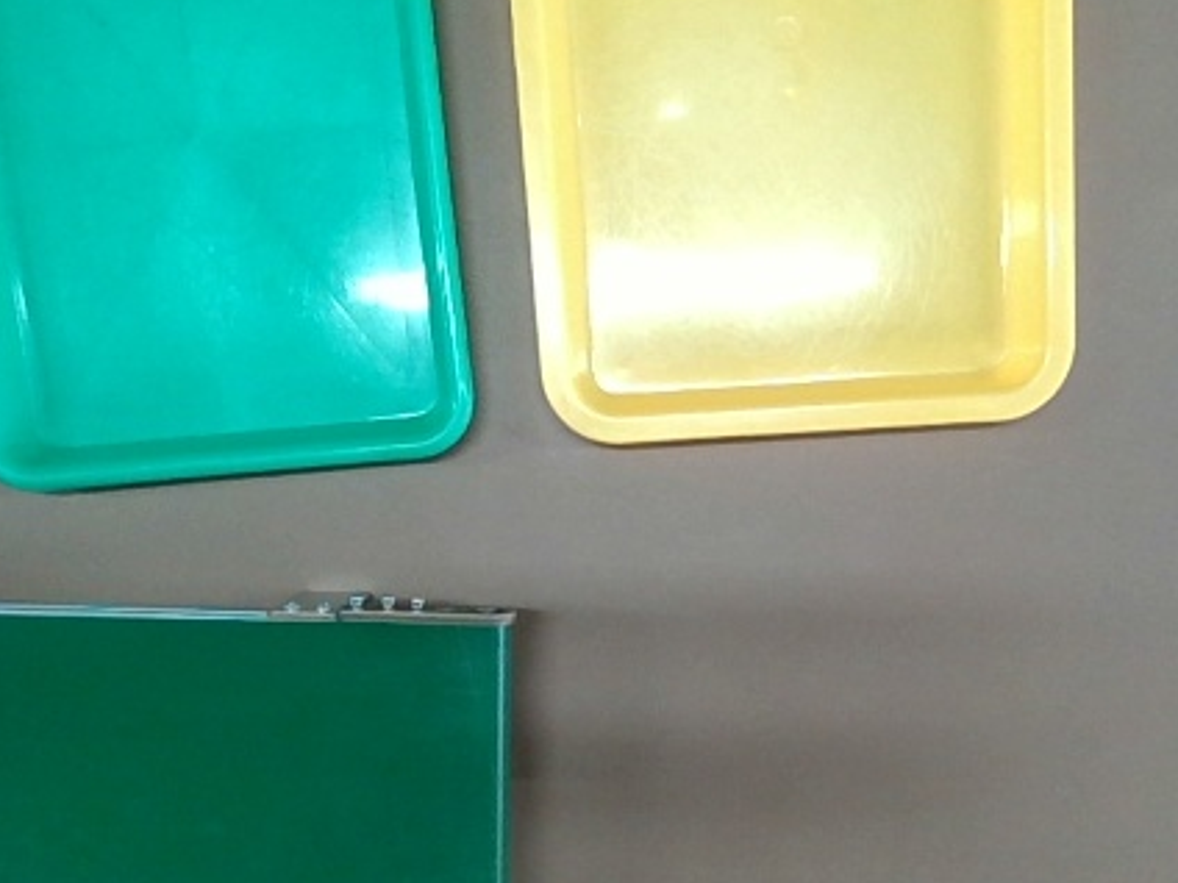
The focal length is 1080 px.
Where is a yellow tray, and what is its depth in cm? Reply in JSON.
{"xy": [798, 118], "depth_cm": 53.4}
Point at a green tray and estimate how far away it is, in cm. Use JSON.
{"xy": [181, 106], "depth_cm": 53.2}
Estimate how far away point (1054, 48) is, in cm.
51.0
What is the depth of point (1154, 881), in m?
0.59
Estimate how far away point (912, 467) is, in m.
0.56
